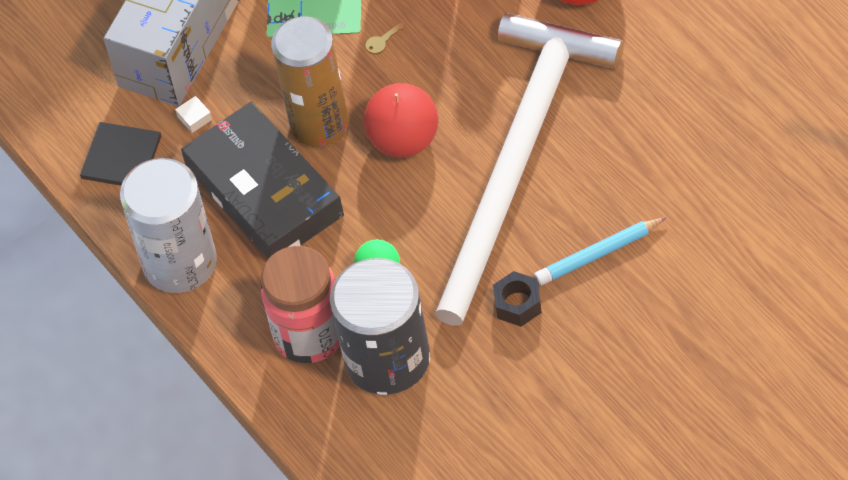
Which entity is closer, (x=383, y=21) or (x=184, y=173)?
(x=184, y=173)

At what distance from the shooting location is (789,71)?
309.8 centimetres

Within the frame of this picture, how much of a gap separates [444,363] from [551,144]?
23.8 cm

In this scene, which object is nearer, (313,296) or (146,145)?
(313,296)

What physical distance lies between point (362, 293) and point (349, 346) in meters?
0.049

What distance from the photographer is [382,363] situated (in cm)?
291.3

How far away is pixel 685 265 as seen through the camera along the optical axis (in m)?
3.002

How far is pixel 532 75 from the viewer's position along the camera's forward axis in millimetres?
3098

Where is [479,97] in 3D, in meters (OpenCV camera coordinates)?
(0.050, -0.127, 3.115)

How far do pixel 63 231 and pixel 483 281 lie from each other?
94.2 centimetres

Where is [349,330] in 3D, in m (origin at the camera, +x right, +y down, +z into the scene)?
(-0.062, 0.075, 2.879)

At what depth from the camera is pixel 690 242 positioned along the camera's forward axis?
3014 mm

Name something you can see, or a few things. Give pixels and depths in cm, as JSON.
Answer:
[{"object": "box", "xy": [262, 181], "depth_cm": 305.1}, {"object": "key", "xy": [381, 41], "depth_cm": 315.4}]

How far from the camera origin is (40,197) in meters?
3.816

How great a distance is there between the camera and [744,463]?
289.6 centimetres

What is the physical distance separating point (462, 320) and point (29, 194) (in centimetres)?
95.0

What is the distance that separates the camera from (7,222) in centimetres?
380.9
